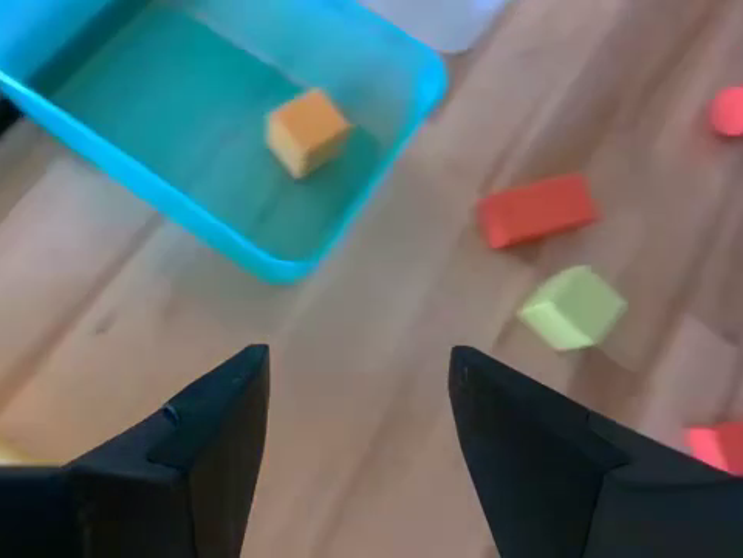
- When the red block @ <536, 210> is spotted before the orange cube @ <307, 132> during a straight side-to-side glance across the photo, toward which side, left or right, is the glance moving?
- Left
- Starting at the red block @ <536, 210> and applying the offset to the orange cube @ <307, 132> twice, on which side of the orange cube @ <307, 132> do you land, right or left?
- Left
